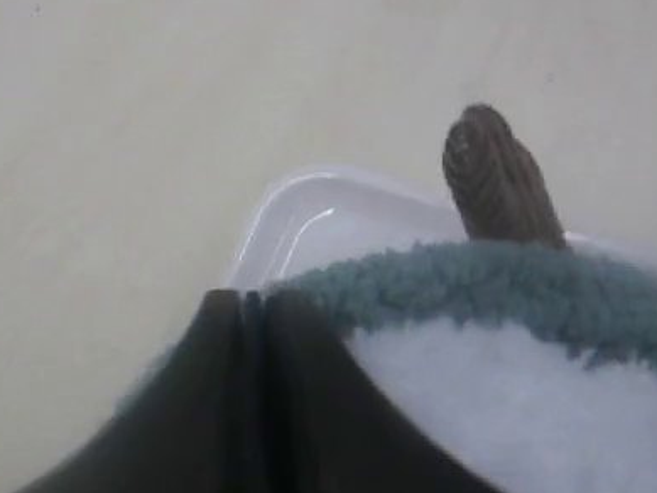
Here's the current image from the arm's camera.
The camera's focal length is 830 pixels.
Question: How far back from the lens is the spot at pixel (328, 429)?
Answer: Roughly 81 mm.

Question: How far is the spot at pixel (639, 142) located from the spot at pixel (117, 36)?
Answer: Roughly 225 mm.

Question: What's the spatial distance between the spot at pixel (260, 262) and the spot at pixel (51, 29)?
Answer: Roughly 162 mm.

Question: How do the spot at pixel (117, 36) and the spot at pixel (586, 242) compare, which is closer to the camera?
Answer: The spot at pixel (586, 242).

Question: Depth to the spot at pixel (639, 142), please.
Answer: Roughly 311 mm.

